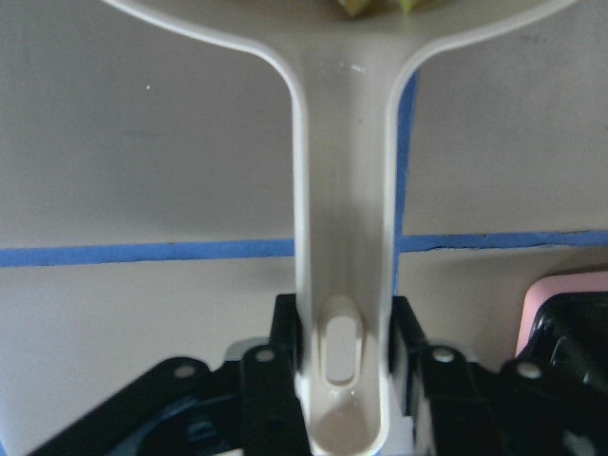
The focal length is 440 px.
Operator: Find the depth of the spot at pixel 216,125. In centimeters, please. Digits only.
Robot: 18.4
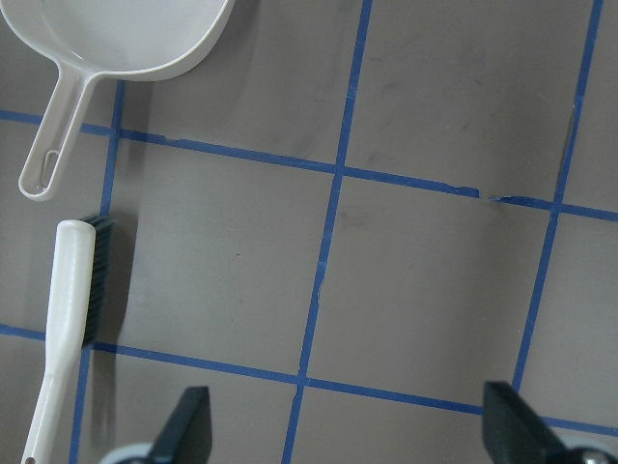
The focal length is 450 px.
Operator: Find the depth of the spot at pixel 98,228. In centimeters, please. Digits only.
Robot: 46.7
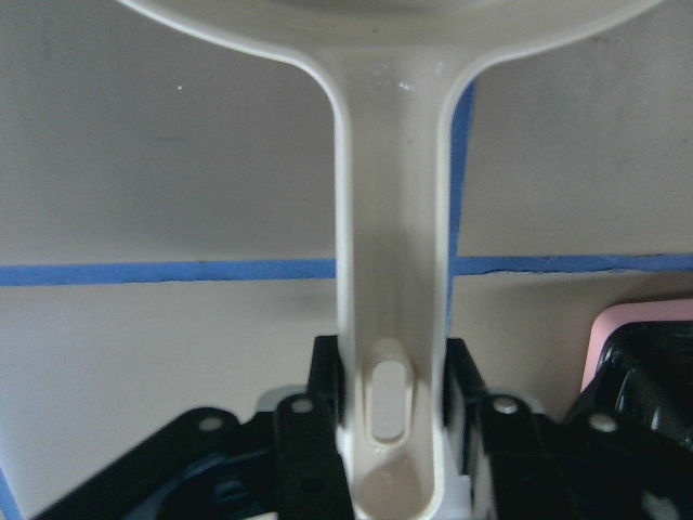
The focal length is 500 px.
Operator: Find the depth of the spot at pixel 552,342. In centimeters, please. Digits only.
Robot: 23.1
